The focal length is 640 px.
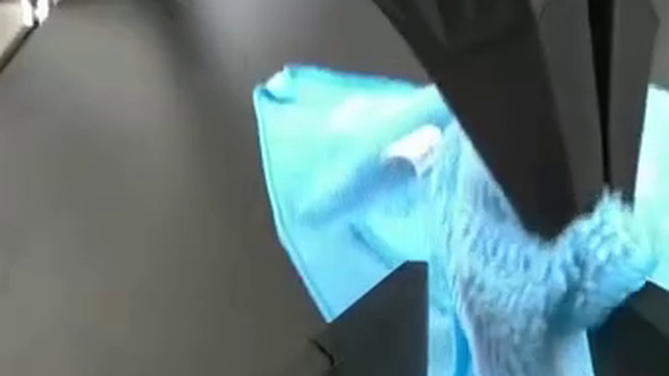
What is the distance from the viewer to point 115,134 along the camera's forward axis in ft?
1.16

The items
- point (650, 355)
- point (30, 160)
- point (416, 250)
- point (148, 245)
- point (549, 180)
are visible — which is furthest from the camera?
point (30, 160)

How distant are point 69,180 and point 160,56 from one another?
0.295ft

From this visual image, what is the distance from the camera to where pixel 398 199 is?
10.50 inches

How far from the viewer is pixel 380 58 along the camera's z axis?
0.34 m

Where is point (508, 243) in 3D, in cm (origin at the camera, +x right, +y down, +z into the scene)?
(2.9, 0.9, 10.4)

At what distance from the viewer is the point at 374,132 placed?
10.97 inches

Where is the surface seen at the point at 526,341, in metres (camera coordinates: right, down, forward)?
(0.032, 0.026, 0.104)

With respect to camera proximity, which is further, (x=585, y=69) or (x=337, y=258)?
(x=337, y=258)

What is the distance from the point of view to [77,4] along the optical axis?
1.454 feet

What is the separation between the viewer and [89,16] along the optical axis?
0.43 metres

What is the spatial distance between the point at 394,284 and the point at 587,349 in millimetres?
37

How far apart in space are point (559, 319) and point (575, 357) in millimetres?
10

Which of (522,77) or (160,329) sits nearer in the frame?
(522,77)

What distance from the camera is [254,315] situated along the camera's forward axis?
264mm

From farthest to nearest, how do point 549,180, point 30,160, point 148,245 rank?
point 30,160 → point 148,245 → point 549,180

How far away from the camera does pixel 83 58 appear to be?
40.4 centimetres

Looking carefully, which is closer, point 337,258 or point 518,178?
point 518,178

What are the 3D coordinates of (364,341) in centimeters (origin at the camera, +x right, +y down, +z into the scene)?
(0.4, 1.8, 7.4)

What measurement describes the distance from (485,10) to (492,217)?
3.5 centimetres

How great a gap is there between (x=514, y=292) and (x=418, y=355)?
0.02m

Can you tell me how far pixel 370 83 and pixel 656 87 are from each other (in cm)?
13.5

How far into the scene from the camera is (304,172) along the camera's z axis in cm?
28.2
